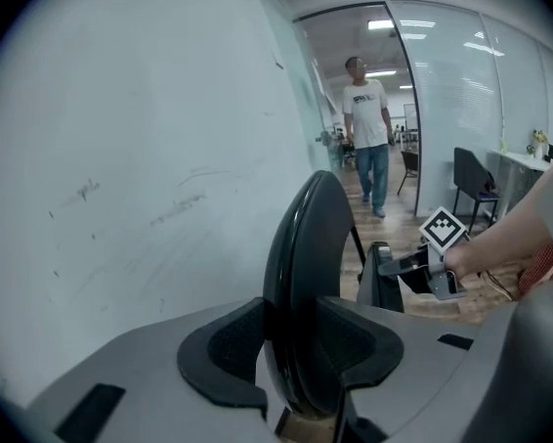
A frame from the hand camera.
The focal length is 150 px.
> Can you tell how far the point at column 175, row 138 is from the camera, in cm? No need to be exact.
Somewhere near 19 cm.
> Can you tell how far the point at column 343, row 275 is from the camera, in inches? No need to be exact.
Approximately 44 in.
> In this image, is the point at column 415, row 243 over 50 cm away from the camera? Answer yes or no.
yes
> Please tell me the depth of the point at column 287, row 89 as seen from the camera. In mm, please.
Estimated at 586 mm.
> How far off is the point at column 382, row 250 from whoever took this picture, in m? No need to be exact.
Maybe 0.32 m.
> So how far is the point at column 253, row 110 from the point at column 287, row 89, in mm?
roughly 413 mm
